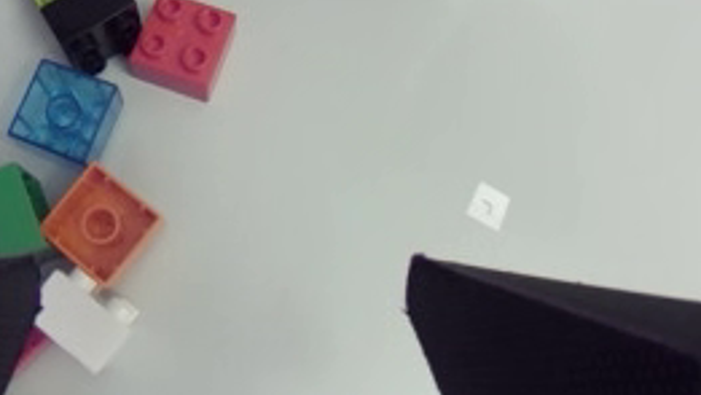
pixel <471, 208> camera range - 0.25 m.
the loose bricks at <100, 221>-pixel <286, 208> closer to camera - The loose bricks at <100, 221>.
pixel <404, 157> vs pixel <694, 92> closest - Pixel <404, 157>.
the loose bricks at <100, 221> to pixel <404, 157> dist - 0.12 m.
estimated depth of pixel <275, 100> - 0.24 m.
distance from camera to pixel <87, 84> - 0.20 m.
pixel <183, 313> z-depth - 0.22 m.
